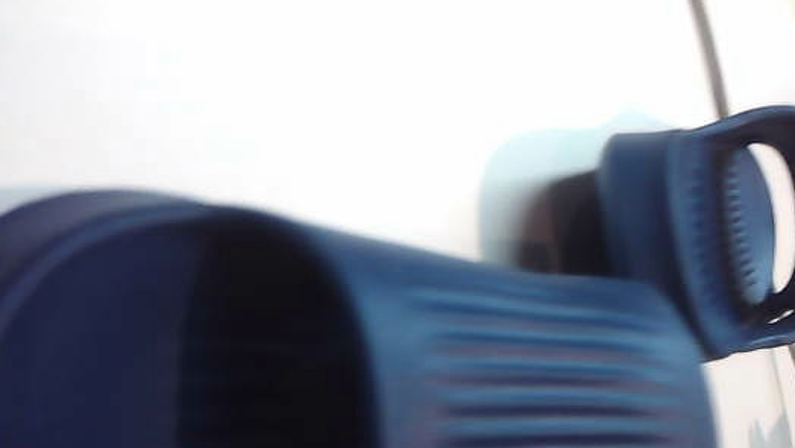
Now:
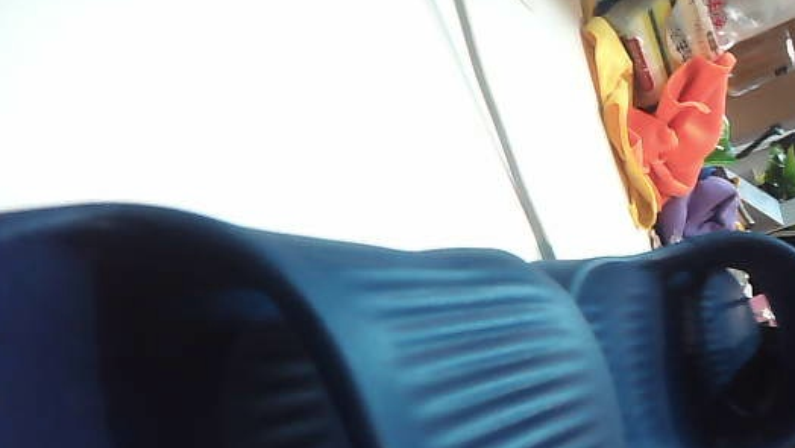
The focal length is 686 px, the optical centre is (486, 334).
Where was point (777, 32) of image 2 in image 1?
out of view
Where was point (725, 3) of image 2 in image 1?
out of view
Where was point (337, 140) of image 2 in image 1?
out of view
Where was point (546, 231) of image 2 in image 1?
[713, 38]
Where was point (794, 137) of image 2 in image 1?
out of view
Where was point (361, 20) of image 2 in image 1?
out of view
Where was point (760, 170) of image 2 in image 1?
out of view
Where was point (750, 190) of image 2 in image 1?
out of view
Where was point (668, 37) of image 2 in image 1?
out of view
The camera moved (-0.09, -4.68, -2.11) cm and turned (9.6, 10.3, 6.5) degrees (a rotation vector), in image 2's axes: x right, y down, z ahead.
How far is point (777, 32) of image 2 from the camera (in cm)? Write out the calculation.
Match in image 1: out of view, so can't triangulate
Depth: about 85.9 cm
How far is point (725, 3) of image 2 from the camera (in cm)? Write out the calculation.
Match in image 1: out of view, so can't triangulate
Depth: about 79.3 cm
